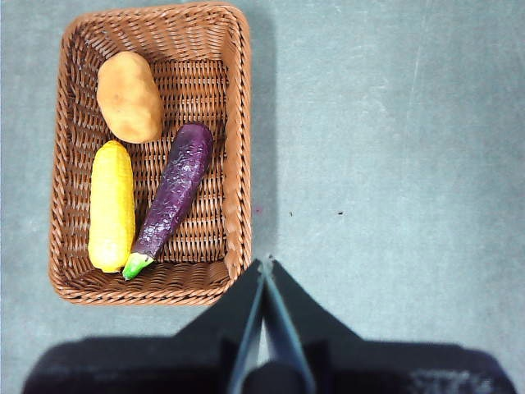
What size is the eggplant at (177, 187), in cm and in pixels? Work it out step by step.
Actual size ≈ 14.7 cm
Edges: (148, 264), (202, 125)
Size in pixels = √((202 − 148)² + (264 − 125)²) = 149 px
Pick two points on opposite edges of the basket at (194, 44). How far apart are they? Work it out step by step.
Actual size ≈ 19.0 cm
Edges: (54, 153), (248, 153)
Size in pixels = 248 − 54 = 194 px
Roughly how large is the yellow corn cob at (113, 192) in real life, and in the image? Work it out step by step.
Actual size ≈ 13.0 cm
Edges: (109, 272), (116, 141)
Size in pixels = √((116 − 109)² + (272 − 141)²) = 131 px
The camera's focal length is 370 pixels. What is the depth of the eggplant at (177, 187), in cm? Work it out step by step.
Depth = focal length × actual size / size in pixels = 370 × 14.7 / 149 = 36.5 cm
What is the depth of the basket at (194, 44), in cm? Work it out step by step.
Depth = focal length × actual size / size in pixels = 370 × 19.0 / 194 = 36.2 cm
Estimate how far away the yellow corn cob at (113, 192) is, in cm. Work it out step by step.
Depth = focal length × actual size / size in pixels = 370 × 13.0 / 131 = 36.7 cm
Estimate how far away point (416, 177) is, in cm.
39.5
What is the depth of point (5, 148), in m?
0.44
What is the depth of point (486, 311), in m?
0.37
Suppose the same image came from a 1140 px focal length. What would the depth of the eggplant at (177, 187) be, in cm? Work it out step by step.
Depth = focal length × actual size / size in pixels = 1140 × 14.7 / 149 = 112.5 cm
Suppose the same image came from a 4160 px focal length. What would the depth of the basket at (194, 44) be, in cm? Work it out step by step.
Depth = focal length × actual size / size in pixels = 4160 × 19.0 / 194 = 407.4 cm
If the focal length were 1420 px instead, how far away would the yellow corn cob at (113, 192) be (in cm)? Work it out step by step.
Depth = focal length × actual size / size in pixels = 1420 × 13.0 / 131 = 140.9 cm
